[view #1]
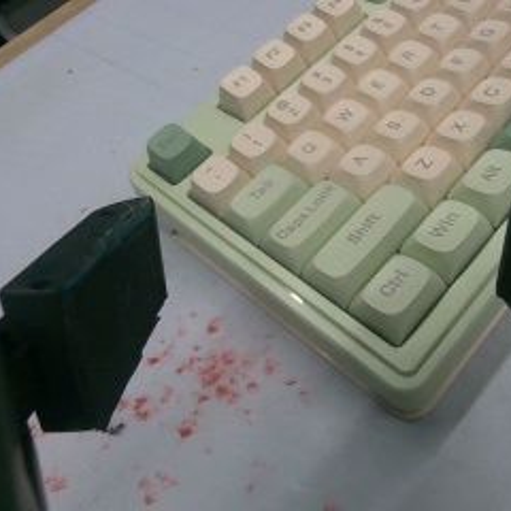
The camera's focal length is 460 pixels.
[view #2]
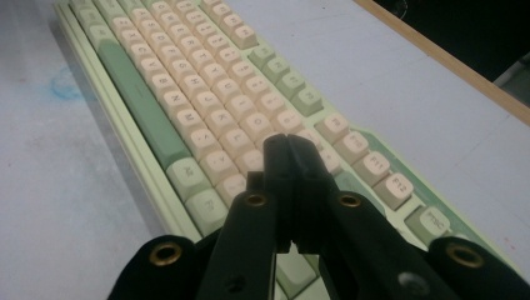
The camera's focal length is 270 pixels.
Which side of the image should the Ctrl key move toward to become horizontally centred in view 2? Left
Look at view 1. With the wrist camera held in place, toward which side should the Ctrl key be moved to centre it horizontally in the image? Left
